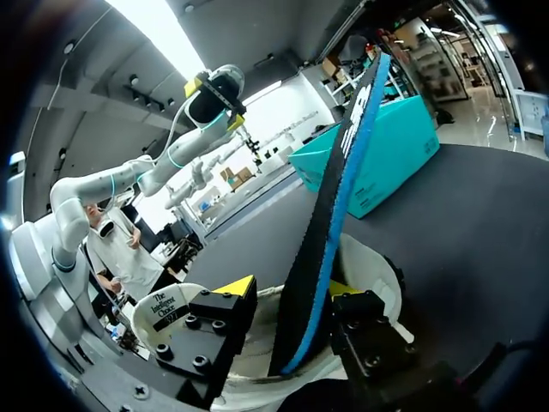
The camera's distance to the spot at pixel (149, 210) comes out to 14.5 feet.
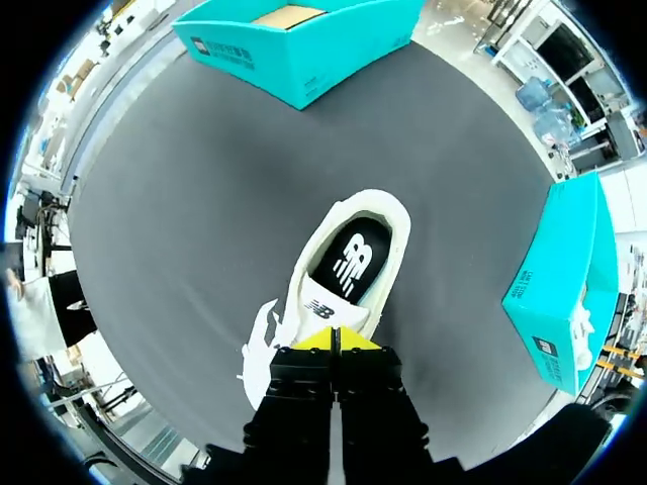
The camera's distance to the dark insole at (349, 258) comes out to 0.7 feet.
